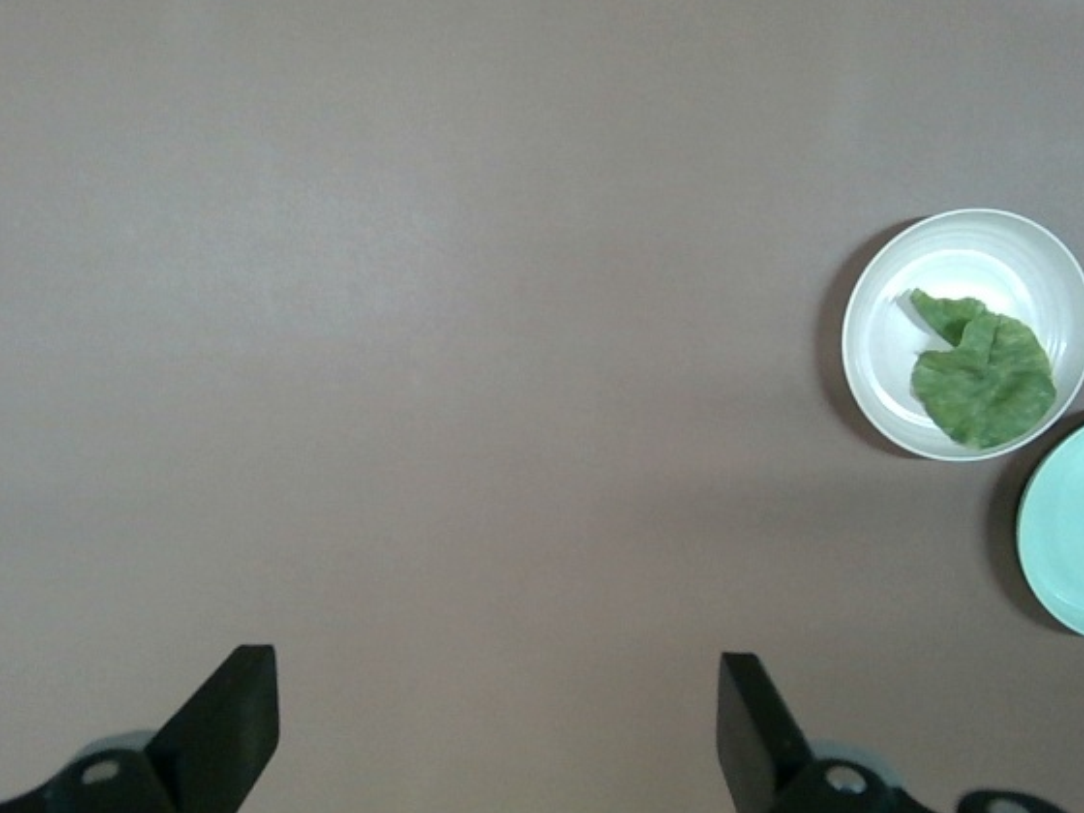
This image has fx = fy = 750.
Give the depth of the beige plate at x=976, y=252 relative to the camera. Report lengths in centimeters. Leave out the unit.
59.4
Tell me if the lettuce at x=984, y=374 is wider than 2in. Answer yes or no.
yes
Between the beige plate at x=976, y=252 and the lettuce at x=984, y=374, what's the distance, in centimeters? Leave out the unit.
9.8
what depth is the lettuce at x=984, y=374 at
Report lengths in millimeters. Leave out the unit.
599
